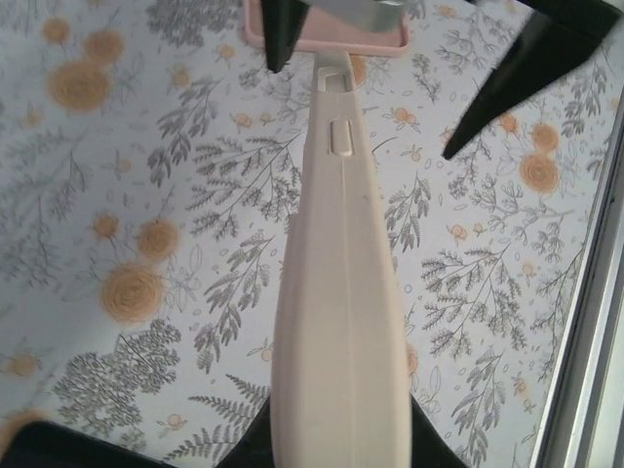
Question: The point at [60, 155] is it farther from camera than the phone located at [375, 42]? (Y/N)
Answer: N.

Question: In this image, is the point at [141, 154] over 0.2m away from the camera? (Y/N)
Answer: Y.

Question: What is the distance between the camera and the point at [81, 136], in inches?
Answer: About 12.9in.

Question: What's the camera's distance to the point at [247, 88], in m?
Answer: 0.360m or so.

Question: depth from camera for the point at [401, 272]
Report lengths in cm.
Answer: About 33.4cm.

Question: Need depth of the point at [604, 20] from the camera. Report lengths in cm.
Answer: Approximately 13.7cm.

